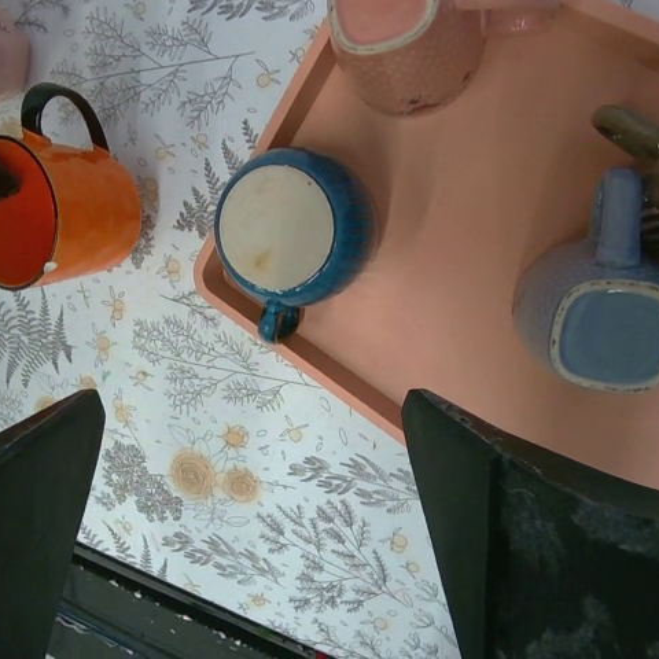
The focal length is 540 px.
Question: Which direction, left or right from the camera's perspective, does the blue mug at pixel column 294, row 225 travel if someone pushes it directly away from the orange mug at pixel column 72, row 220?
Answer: right

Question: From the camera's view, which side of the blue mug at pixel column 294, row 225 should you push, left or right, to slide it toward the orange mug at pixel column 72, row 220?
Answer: right

